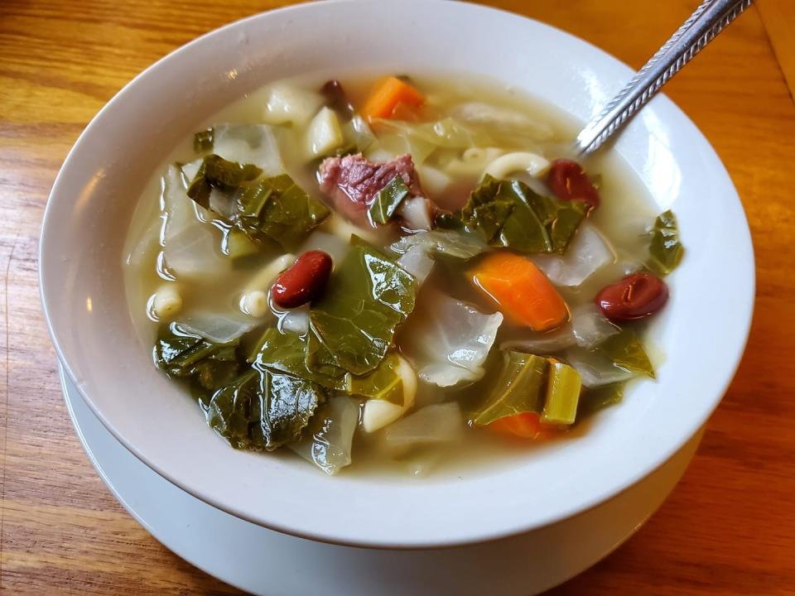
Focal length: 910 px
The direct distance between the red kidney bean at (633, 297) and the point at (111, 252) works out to 12 centimetres.
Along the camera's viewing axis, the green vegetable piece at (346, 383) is 20 centimetres out.
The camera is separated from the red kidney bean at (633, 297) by 21 centimetres.
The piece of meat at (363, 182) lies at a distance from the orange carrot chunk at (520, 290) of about 5 centimetres.
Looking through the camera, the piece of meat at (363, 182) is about 24 centimetres away.
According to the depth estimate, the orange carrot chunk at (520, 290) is 22 centimetres from the camera.
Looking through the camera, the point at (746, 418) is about 22 centimetres away.
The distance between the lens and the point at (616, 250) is 23 centimetres.
